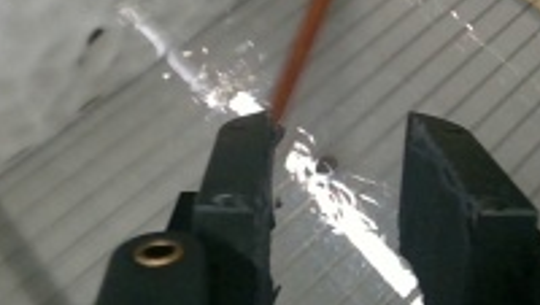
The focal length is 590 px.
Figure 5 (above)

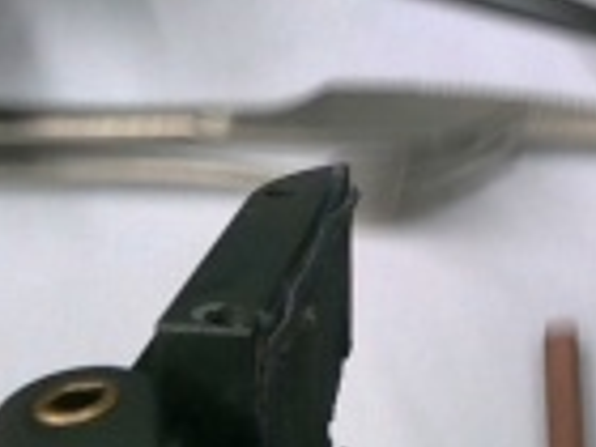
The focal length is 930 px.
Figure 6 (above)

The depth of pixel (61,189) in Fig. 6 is 0.265 metres.
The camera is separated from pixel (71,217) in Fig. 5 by 0.202 metres.
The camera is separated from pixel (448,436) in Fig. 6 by 0.197 metres.
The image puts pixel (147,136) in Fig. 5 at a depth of 0.213 metres.
